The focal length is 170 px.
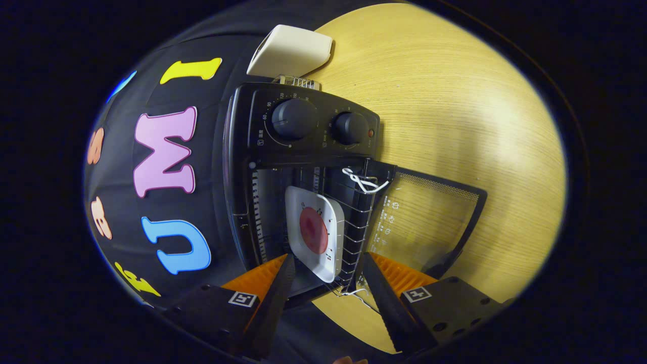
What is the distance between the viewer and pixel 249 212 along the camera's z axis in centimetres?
12.5

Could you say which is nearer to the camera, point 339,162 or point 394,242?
point 339,162

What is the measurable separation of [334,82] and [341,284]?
454mm

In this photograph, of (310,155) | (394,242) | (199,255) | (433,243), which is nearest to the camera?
(310,155)

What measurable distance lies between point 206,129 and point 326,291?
70.7 centimetres

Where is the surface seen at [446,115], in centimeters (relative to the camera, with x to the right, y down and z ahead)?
(14.4, -10.3, 14.3)

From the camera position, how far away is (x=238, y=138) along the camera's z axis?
0.10 meters

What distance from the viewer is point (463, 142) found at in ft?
0.45

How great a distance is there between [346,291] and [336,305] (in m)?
0.22

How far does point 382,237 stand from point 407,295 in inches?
7.40

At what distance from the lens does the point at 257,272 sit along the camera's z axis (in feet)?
0.34

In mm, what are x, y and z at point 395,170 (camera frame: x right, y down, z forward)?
(75, -24, 174)

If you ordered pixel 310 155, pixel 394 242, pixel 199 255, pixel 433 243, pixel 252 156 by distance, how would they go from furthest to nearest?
pixel 199 255, pixel 394 242, pixel 433 243, pixel 310 155, pixel 252 156

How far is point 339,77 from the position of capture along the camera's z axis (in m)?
0.26

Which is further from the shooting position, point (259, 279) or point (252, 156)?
point (252, 156)

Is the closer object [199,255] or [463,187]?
[463,187]

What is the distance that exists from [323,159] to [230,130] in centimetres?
9.1

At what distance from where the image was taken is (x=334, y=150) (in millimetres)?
163

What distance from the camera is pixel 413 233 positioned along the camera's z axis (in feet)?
0.66

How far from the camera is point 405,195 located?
0.21 meters

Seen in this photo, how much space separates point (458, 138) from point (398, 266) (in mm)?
170

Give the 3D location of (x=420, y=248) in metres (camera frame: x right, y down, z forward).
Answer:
(0.130, 0.096, 0.193)

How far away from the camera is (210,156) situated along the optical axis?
1.686 feet
